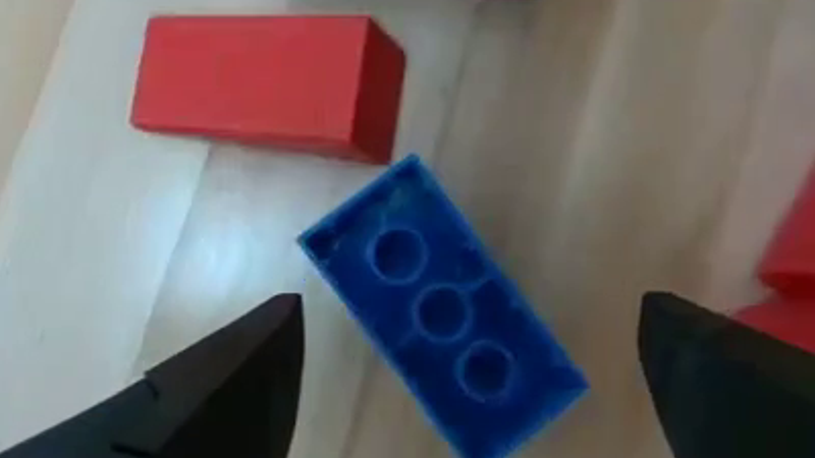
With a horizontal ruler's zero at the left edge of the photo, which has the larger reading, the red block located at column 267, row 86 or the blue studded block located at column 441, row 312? the blue studded block
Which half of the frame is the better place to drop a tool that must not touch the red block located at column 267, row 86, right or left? right
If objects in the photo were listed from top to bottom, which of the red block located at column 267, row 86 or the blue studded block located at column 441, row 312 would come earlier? the red block
